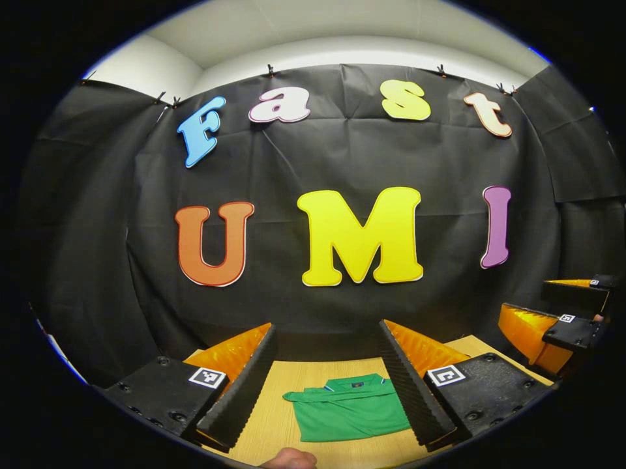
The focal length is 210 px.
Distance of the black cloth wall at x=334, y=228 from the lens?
Approx. 55.3 cm

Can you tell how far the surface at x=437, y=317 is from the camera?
Approx. 51.0 cm

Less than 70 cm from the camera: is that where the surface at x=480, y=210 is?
Yes

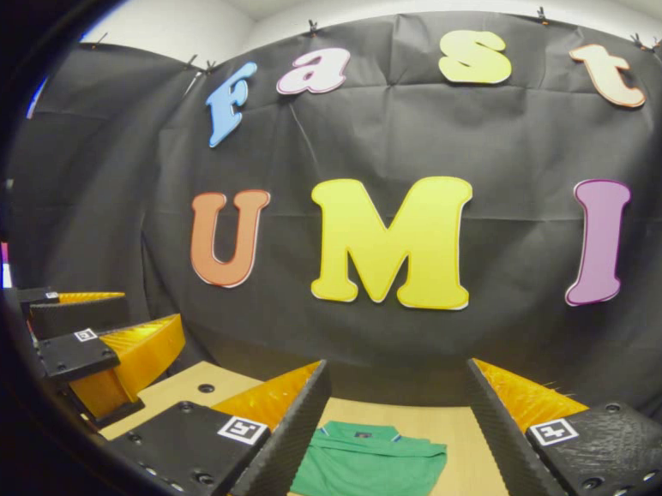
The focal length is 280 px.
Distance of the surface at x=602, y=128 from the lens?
Approx. 33.9 cm

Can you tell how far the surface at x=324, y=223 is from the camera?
Approx. 60.9 cm

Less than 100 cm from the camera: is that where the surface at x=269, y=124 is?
Yes

